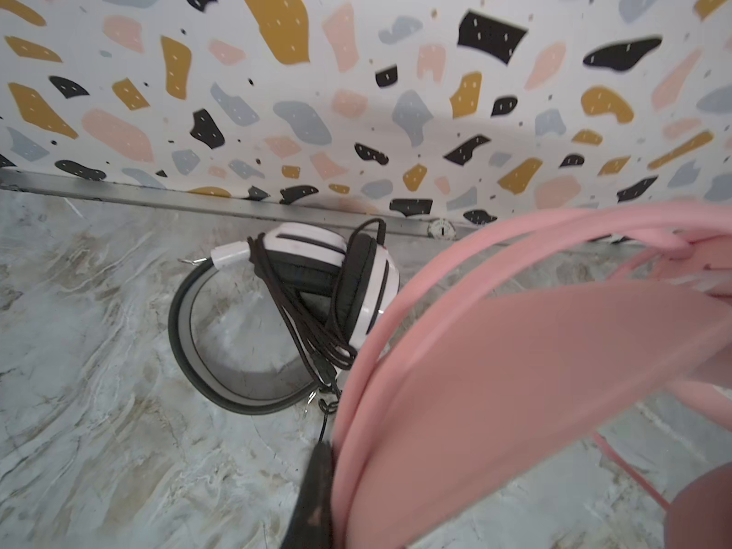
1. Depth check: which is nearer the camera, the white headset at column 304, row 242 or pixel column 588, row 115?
the white headset at column 304, row 242
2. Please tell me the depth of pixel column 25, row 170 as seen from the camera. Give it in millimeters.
~341 millimeters
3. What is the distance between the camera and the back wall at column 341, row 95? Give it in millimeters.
~283 millimeters
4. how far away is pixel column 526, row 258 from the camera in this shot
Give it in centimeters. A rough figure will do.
~7 centimeters
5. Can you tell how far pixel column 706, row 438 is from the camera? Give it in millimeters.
~381 millimeters
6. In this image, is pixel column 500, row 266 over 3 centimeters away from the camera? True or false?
true
